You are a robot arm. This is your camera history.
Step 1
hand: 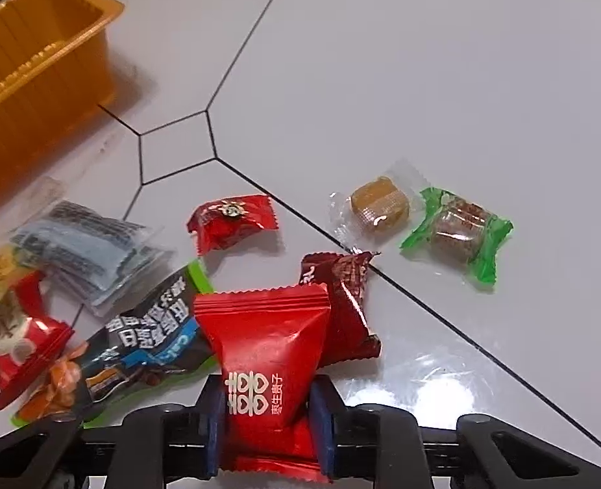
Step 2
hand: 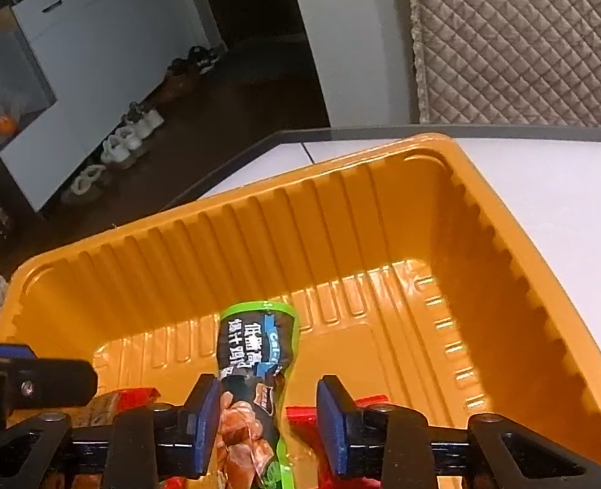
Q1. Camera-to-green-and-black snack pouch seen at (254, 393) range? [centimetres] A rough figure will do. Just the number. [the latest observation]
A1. 22

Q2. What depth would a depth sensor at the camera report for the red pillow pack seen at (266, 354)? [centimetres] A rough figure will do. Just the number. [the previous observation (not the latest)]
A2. 14

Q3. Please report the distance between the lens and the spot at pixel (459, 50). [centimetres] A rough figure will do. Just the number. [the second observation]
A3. 86

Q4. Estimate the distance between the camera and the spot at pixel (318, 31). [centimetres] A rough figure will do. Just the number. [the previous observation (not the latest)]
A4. 32

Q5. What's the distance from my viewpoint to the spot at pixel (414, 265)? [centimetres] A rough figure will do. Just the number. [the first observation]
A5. 20

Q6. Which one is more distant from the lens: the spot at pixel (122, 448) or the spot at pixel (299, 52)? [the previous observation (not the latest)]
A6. spot at pixel (299, 52)

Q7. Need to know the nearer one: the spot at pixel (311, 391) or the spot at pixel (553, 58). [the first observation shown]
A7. spot at pixel (311, 391)

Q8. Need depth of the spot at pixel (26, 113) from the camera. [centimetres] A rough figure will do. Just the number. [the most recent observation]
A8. 186

